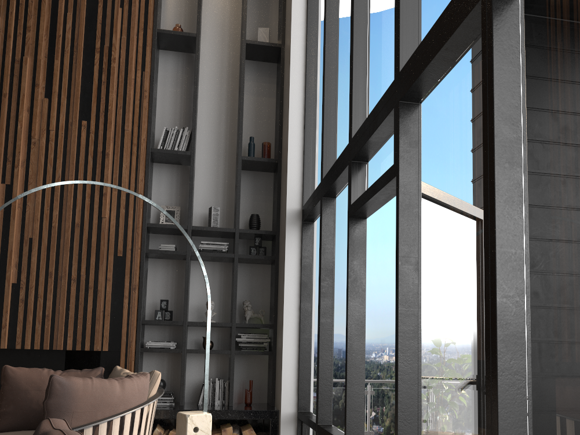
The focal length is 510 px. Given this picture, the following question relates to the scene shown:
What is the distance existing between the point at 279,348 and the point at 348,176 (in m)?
2.25

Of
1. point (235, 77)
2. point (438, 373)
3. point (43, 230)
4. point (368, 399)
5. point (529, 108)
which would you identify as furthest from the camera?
point (235, 77)

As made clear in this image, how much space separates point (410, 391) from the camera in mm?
2390

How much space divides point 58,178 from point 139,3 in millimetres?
2090

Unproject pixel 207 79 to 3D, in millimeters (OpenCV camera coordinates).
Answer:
(-970, -1593, 6276)

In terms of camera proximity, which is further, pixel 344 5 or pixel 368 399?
pixel 368 399

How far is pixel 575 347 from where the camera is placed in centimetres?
142

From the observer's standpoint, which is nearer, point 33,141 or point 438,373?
point 438,373

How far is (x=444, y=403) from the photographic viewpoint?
2.12 m

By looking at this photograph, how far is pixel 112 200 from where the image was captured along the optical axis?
205 inches

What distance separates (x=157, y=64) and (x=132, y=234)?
2.07 meters

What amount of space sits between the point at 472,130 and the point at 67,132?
4.39 m

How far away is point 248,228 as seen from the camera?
5913 millimetres

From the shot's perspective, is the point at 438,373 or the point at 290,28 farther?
the point at 290,28

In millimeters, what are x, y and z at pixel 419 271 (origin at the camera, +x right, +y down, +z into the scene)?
(650, 269, 2531)

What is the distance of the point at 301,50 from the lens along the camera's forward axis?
5.71 metres

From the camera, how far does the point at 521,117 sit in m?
1.84

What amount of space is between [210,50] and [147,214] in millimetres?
2204

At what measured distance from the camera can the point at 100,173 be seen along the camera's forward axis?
528cm

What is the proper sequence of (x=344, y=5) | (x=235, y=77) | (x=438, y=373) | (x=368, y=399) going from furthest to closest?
(x=235, y=77), (x=368, y=399), (x=344, y=5), (x=438, y=373)

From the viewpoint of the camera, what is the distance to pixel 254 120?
6249 mm

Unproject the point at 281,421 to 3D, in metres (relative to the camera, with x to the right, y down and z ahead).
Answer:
(-0.08, 1.98, 4.70)

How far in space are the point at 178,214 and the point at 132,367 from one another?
68.3 inches
